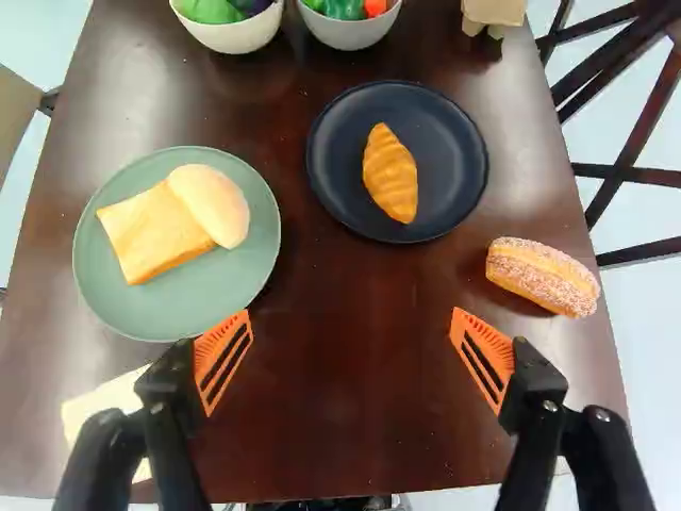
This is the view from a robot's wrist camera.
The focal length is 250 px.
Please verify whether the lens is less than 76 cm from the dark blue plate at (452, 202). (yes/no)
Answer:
yes
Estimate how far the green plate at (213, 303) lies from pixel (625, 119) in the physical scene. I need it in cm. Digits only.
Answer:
213.2
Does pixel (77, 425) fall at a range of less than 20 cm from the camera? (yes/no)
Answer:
no
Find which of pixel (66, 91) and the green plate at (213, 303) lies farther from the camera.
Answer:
pixel (66, 91)
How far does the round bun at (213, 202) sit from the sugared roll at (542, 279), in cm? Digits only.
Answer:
38.4
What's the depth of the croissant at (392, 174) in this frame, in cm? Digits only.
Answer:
31.9
